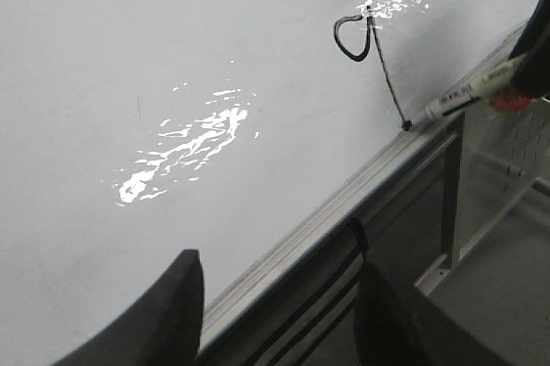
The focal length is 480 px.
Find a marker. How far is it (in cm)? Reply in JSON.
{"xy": [491, 81], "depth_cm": 31.6}
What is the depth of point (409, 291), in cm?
9.2
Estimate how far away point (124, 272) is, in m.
0.28
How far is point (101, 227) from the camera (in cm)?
27.5
